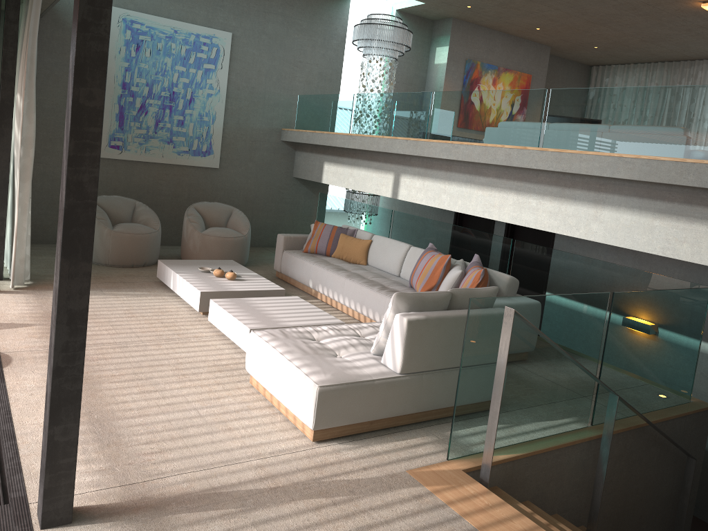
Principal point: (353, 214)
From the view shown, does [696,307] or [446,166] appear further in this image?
[446,166]

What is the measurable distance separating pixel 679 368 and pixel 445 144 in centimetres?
310

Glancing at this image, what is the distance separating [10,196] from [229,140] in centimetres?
364

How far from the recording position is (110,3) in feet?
7.91

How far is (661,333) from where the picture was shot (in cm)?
468

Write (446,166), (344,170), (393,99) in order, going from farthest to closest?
1. (344,170)
2. (393,99)
3. (446,166)

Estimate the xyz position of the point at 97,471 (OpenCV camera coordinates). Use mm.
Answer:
(-1276, 1284, 3044)

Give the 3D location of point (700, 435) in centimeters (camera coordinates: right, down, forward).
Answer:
(287, 183, 505)

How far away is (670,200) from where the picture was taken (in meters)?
4.84

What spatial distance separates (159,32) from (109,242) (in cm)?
319

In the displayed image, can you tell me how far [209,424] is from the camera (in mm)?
3687

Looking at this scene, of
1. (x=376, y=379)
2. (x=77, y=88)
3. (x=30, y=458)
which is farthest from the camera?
(x=376, y=379)

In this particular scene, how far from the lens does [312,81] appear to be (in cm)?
1010

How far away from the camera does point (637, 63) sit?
1290 cm

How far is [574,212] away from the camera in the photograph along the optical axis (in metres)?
5.57

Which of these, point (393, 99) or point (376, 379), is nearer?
point (376, 379)

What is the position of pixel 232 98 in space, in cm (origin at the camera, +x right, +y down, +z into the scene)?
(-187, -178, 939)

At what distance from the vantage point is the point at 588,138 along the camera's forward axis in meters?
5.39

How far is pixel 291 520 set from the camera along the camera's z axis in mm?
2839

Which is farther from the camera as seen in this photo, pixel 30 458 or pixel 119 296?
pixel 119 296

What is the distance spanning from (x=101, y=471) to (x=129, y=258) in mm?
4698

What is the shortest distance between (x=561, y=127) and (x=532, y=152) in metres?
0.35

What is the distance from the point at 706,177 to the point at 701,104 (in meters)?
0.63
